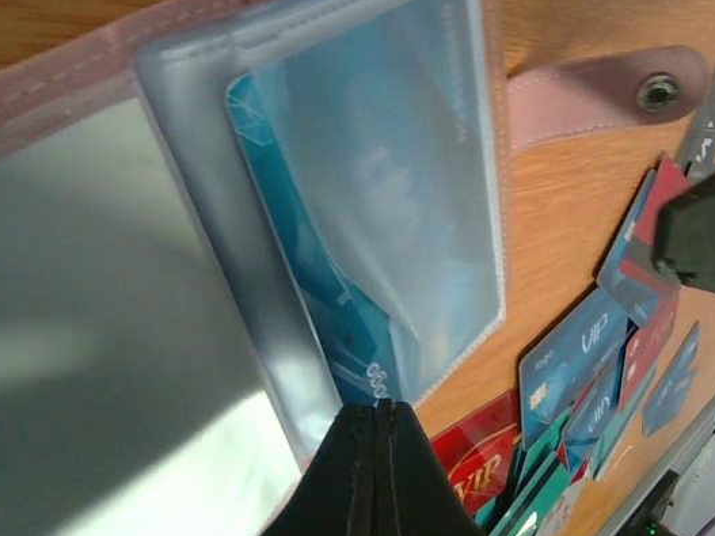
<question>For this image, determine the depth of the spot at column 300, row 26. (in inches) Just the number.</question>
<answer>3.0</answer>
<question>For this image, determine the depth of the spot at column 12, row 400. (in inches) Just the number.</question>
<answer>3.0</answer>
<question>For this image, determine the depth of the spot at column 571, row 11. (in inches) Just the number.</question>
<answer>5.4</answer>
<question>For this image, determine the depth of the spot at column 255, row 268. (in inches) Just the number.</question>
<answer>3.4</answer>
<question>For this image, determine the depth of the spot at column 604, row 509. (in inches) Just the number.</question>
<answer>16.3</answer>
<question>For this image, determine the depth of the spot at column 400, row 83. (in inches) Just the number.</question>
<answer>3.6</answer>
